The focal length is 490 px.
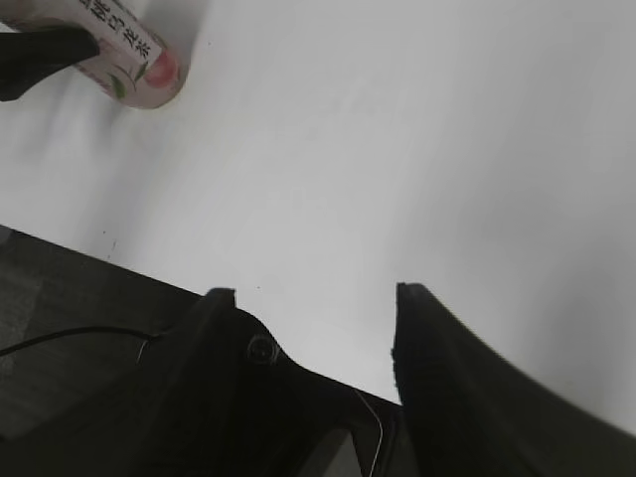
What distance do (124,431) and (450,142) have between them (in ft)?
1.133

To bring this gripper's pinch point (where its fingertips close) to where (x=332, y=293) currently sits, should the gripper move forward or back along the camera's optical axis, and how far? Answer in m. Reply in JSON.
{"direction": "forward", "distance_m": 0.250}

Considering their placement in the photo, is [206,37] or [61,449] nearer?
[61,449]

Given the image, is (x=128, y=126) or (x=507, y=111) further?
(x=128, y=126)

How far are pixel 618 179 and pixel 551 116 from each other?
6.4 cm

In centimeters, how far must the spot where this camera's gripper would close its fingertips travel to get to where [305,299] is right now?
25.6

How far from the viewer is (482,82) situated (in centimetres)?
37.8

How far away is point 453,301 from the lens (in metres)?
0.352

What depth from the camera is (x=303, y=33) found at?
420 millimetres

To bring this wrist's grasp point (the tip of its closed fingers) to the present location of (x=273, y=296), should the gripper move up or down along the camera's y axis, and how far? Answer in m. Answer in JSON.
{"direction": "down", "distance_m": 0.034}

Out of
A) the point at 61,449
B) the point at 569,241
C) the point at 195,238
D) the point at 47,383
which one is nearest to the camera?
the point at 61,449

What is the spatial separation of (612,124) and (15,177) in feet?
1.633

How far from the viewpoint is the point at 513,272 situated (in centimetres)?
34.8

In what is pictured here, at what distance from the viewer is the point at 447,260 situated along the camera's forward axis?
1.176 feet

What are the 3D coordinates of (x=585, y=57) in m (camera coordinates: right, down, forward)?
(0.198, -0.121, 0.367)

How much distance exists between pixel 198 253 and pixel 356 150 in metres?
0.154

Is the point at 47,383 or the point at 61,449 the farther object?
the point at 47,383

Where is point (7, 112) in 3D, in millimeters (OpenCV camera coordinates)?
(-296, -101, 465)

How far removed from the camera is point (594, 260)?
1.109 ft

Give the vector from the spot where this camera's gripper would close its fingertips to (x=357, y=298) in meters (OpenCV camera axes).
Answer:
(0.029, 0.034, 0.246)

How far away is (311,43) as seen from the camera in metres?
0.416

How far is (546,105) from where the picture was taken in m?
0.365

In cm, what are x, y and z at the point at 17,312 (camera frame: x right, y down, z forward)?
(-91.0, 27.8, 147.8)

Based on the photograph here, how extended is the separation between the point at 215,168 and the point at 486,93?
22.5cm

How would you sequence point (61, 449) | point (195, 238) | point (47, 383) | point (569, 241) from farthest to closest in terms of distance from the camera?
point (47, 383)
point (195, 238)
point (569, 241)
point (61, 449)

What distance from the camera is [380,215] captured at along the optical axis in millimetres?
375

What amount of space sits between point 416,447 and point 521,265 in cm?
27.3
